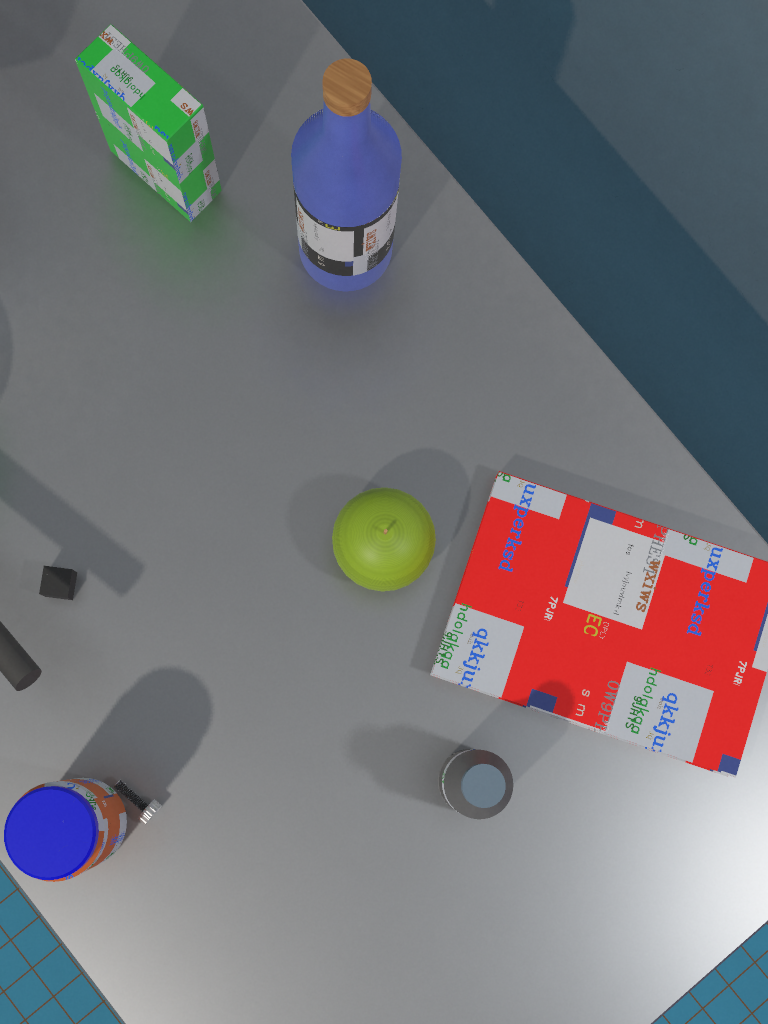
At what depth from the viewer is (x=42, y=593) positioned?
1.116m

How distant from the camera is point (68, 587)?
1.117 m

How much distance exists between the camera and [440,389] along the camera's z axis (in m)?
1.172

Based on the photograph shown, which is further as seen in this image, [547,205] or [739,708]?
[547,205]

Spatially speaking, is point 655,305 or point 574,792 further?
point 655,305

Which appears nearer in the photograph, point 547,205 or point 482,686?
point 482,686

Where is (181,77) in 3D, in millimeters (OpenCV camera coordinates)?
(-167, -358, 1206)

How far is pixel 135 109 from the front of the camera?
1028mm

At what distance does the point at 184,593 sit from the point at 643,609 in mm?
355

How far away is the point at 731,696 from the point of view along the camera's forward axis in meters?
1.116

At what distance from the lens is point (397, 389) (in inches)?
46.10

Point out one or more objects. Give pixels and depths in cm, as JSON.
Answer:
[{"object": "box", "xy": [151, 122], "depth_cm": 102.6}, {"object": "jar", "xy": [64, 828], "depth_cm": 98.2}]

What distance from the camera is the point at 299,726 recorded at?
112.8 centimetres

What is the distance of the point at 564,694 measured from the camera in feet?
3.651

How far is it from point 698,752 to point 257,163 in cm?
58.5

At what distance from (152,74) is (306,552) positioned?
374 millimetres

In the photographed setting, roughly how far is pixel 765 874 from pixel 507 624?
0.903 feet

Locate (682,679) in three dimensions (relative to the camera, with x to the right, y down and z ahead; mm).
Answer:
(228, 128, 1117)
